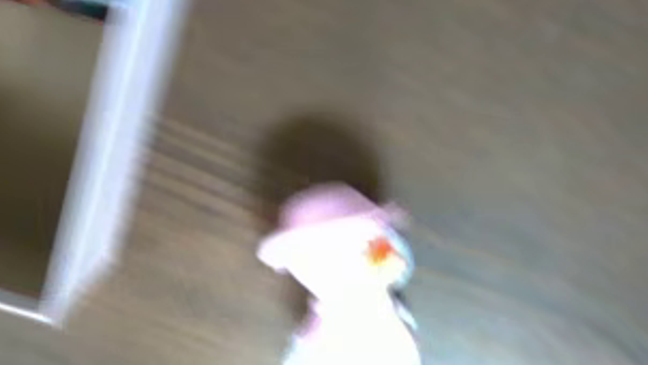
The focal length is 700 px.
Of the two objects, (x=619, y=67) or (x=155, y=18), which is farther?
(x=619, y=67)

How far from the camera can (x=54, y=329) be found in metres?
0.36

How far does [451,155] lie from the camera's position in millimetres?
360

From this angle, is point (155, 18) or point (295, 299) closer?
point (155, 18)

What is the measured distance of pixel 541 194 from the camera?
0.37 m

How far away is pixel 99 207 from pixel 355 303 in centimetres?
12.3

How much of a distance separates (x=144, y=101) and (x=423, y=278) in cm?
16.7

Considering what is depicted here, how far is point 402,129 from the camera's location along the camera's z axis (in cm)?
35.7

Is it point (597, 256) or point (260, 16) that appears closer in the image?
point (260, 16)

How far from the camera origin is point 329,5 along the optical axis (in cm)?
34.6

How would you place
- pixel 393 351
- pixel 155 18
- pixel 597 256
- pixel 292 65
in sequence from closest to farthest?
pixel 155 18 → pixel 393 351 → pixel 292 65 → pixel 597 256

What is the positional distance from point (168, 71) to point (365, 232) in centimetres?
12.7

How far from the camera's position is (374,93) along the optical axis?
0.35m

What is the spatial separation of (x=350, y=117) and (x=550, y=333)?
0.15m

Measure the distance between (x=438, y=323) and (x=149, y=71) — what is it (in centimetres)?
19.5

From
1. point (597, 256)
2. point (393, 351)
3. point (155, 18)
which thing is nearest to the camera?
point (155, 18)

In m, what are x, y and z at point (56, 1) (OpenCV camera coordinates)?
(-0.120, -0.082, 0.304)

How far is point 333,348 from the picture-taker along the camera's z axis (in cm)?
31.6

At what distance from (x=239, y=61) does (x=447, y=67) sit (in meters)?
0.10

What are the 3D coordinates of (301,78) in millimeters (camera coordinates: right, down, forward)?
(-12, -51, 349)

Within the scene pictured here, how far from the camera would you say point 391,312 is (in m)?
0.33

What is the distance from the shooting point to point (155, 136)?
0.35 m

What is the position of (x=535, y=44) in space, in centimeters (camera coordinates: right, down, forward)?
(10.1, -6.6, 35.6)
